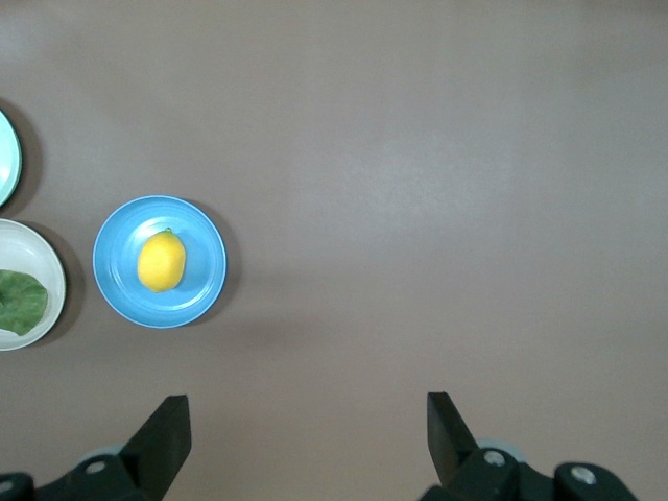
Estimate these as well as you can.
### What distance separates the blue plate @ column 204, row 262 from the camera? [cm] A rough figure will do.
about 62 centimeters

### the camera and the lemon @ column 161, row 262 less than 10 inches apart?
nope

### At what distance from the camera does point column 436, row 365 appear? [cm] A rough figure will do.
about 63 centimeters

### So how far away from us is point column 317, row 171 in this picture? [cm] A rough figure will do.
about 62 centimeters

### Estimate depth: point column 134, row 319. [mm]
about 611 millimeters

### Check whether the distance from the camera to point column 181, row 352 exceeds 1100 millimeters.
nope

